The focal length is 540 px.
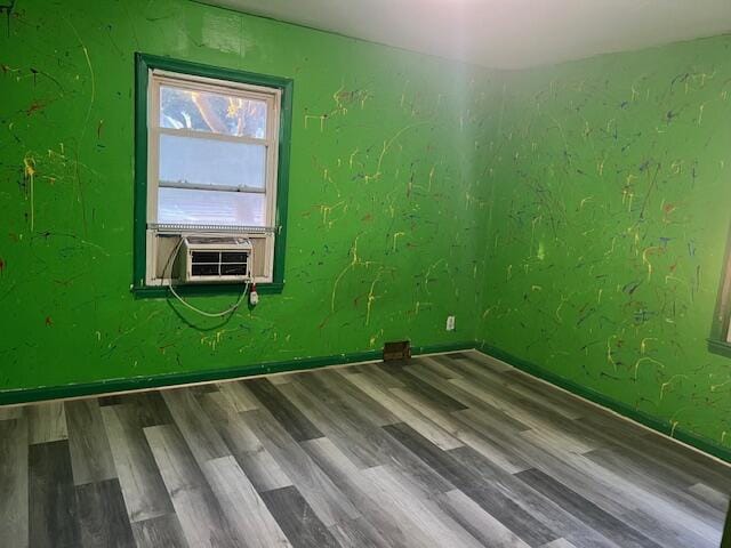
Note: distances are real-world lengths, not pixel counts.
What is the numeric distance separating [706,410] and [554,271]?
4.31 ft

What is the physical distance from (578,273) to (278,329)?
2124 mm

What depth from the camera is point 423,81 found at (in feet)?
12.9

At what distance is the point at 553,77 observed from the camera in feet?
12.9

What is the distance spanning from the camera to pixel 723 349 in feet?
9.78

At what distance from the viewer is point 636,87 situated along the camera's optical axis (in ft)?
11.0

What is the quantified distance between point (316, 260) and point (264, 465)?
1.56 meters

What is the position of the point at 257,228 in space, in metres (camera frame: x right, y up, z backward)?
(-0.71, 0.30, -3.55)

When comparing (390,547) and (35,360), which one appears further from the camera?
(35,360)

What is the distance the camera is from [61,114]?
2910 mm

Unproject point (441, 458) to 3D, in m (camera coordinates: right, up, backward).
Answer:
(0.39, -0.96, -2.81)

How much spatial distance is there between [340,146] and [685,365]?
2.54 metres

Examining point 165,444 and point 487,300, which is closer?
point 165,444

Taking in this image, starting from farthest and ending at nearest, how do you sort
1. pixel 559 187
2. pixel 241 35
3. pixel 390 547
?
pixel 559 187 > pixel 241 35 > pixel 390 547

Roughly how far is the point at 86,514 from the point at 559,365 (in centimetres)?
309

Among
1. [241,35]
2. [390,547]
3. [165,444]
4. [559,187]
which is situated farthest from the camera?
[559,187]

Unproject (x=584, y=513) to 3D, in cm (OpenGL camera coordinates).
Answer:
(98, -107, -242)

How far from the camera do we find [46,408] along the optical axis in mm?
3012

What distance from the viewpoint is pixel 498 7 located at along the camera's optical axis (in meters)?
2.83

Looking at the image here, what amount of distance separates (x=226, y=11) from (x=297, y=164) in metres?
0.98

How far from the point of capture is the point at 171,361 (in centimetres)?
342

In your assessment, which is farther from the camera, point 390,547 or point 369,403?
point 369,403

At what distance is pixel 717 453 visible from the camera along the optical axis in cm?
302
